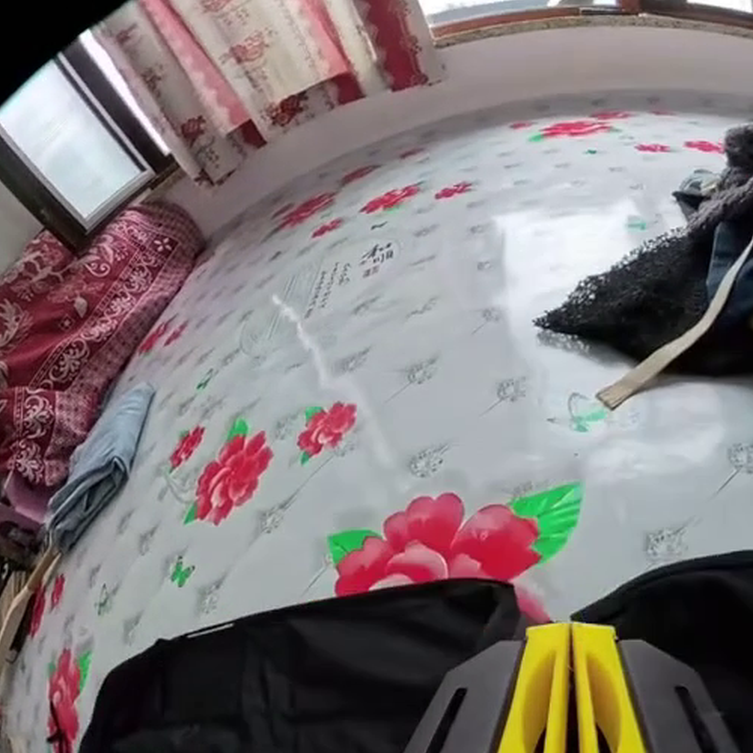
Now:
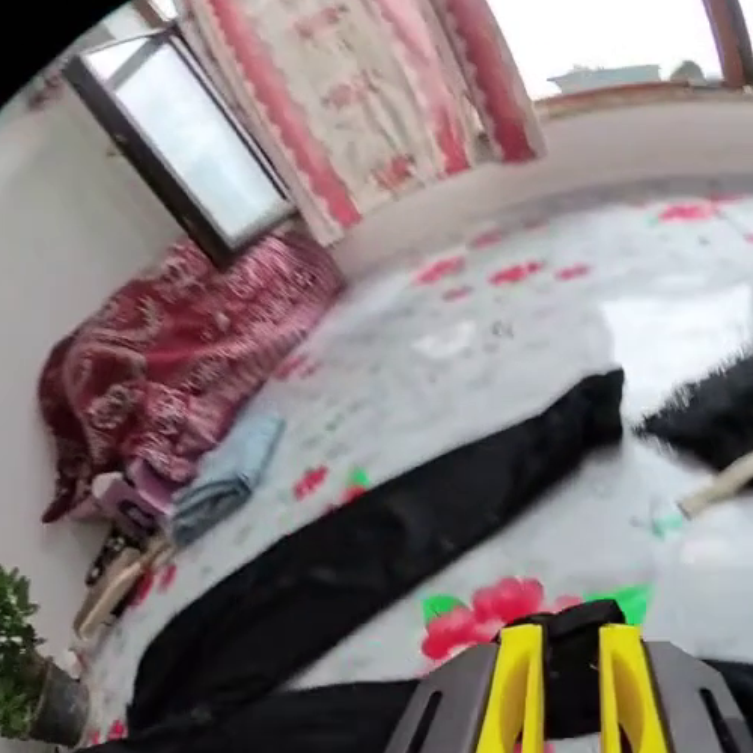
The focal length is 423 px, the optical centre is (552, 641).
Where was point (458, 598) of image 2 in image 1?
[368, 530]
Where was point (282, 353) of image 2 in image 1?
[145, 324]
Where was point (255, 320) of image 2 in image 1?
[114, 297]
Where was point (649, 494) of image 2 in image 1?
[564, 391]
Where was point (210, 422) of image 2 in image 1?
[77, 414]
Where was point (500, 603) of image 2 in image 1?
[417, 526]
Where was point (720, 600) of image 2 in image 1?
[658, 487]
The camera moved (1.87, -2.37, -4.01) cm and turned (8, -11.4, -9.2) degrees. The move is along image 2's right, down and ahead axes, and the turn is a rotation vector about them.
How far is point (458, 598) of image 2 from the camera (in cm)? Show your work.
In image 1: (368, 530)
Lens distortion: too large to triangulate
Depth ~ 44.8 cm
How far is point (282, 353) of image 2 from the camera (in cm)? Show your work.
In image 1: (145, 324)
Lens distortion: too large to triangulate
Depth ~ 104.6 cm
